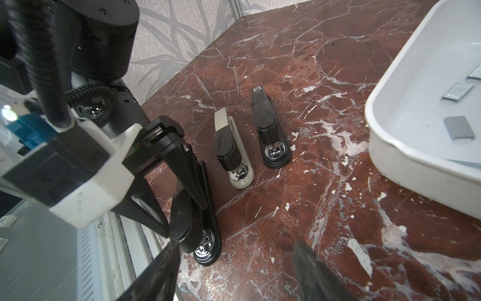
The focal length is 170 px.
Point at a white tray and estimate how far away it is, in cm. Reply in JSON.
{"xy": [423, 171], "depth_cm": 12.5}
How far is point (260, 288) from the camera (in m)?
0.17
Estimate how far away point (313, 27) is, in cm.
42.3
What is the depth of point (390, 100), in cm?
17.9
